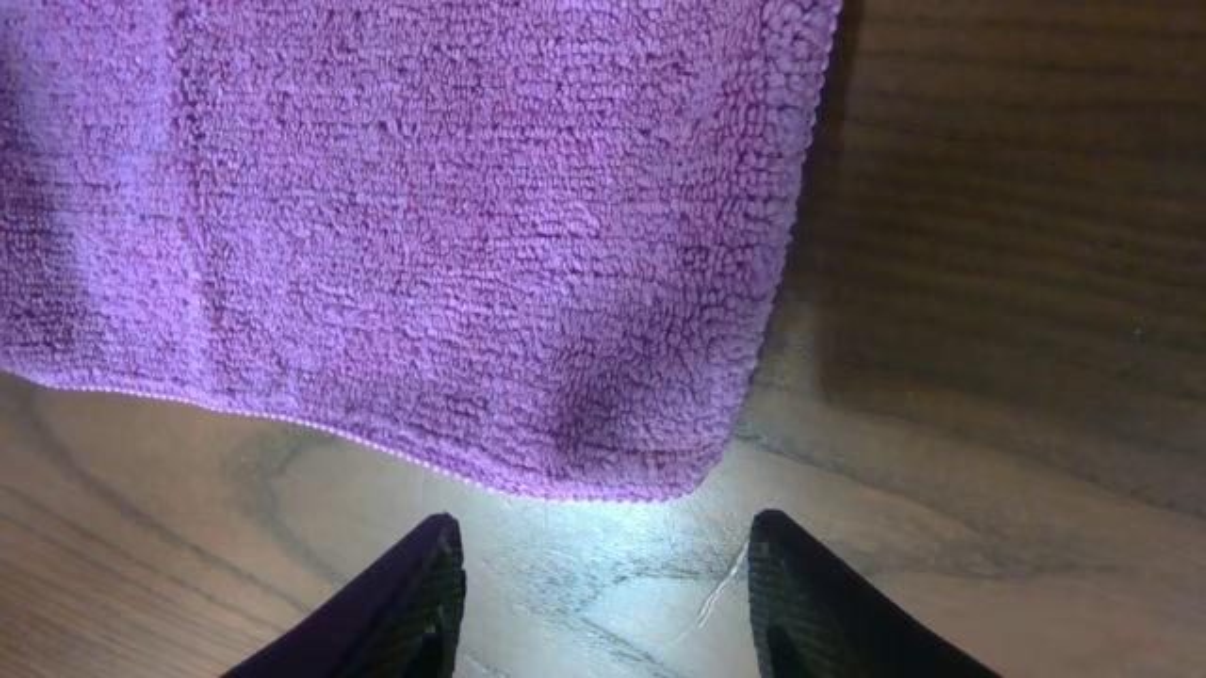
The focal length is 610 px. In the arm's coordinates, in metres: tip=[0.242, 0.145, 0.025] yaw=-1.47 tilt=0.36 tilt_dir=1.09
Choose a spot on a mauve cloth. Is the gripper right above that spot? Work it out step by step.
Mauve cloth: at (396, 223)
Spot straight below the gripper: (629, 499)
Gap right in the image ≈ -0.049 m
Gap up in the image ≈ 0.049 m
Image right, in the arm's axes = (cos(yaw), sin(yaw)) = (cos(-1.47), sin(-1.47)) = (0.101, -0.995)
Image up, in the arm's axes = (-sin(yaw), cos(yaw)) = (0.995, 0.101)
Move = gap right × image right + gap up × image up = -0.049 × (0.101, -0.995) + 0.049 × (0.995, 0.101) = (0.044, 0.054) m
Goal = tip + move = (0.242, 0.145) + (0.044, 0.054) = (0.286, 0.199) m
Length of the move = √(0.044² + 0.054²) = 0.070 m
Lined up (within 0.02 m)? 0.070 ≥ 0.02, so no
